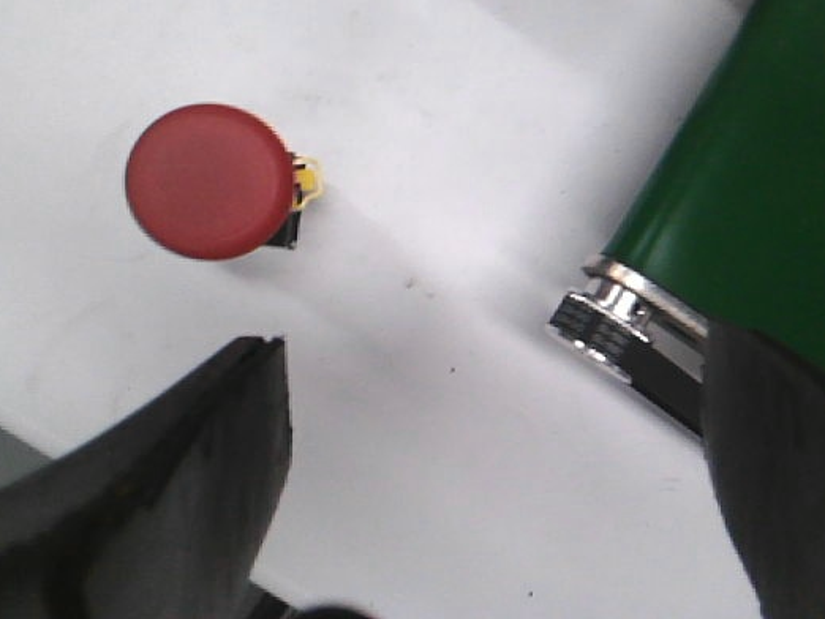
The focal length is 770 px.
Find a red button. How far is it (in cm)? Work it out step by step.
Location: (207, 169)
Edge pixels: (209, 105), (209, 259)
Apparent size = 259 - 105 = 154 px
Real size ≈ 3.7 cm
Distance = focal length · real size / apparent size = 770 · 3.7 / 154 = 18.5 cm
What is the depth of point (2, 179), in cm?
24.5
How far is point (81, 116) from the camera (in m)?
0.251
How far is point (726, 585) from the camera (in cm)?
28.1
